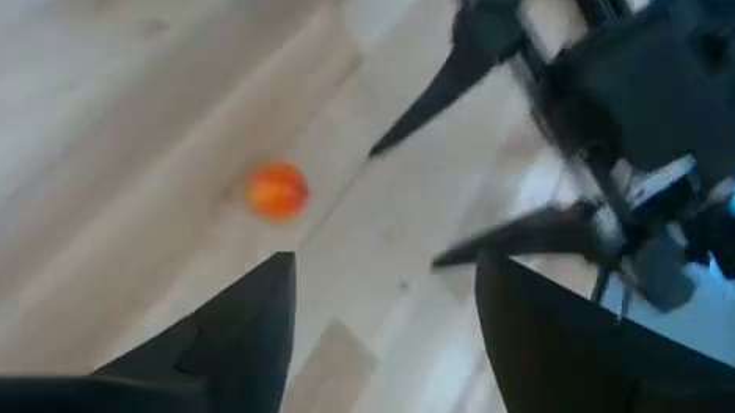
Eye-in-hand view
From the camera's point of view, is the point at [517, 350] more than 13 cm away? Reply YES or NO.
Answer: NO
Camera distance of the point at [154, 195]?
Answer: 24.2 cm
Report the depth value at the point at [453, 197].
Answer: 37.9 cm
